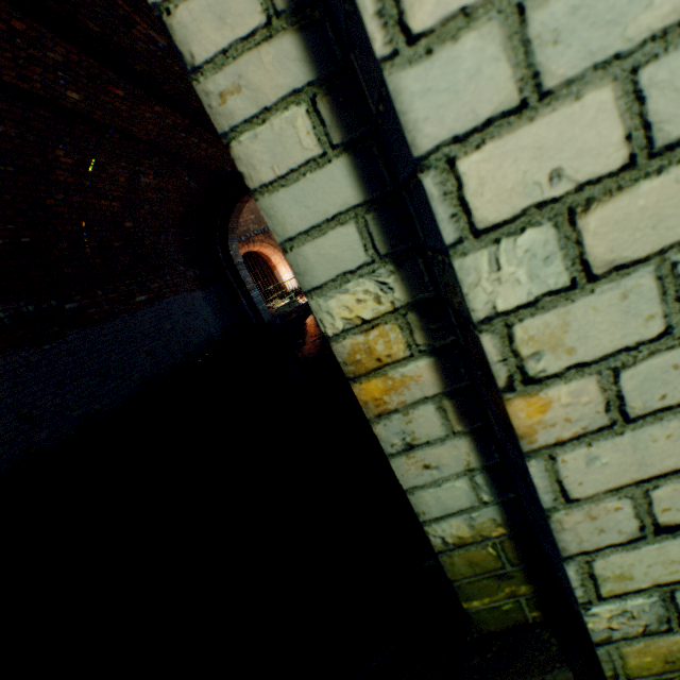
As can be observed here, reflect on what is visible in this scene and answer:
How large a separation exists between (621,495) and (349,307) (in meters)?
0.46

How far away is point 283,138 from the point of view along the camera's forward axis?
0.53 m

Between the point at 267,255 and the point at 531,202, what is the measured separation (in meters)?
27.0

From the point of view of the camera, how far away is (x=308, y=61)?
499 mm

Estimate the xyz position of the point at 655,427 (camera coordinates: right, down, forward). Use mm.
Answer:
(376, 105, 406)

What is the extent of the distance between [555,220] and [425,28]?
22 cm

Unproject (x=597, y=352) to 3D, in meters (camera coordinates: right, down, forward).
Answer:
(0.29, 0.01, 0.38)

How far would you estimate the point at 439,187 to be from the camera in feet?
1.13

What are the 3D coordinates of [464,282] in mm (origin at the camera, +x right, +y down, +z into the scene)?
(136, -63, 370)

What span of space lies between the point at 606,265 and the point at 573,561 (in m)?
0.41

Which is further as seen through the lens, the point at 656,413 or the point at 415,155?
the point at 656,413

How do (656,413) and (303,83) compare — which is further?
(303,83)

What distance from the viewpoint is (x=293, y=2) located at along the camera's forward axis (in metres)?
0.48

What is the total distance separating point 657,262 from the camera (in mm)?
351

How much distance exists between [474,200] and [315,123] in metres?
0.31

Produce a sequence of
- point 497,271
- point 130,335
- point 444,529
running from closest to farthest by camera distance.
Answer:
point 497,271 < point 444,529 < point 130,335

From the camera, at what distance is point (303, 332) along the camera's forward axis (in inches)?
389

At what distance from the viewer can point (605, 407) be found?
1.32ft

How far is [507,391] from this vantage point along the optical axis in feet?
1.33

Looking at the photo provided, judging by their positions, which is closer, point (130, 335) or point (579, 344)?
point (579, 344)

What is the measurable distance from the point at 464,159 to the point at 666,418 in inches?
15.1

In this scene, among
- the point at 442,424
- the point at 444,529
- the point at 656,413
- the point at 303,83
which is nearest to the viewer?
the point at 656,413

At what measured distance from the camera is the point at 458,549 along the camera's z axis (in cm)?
76
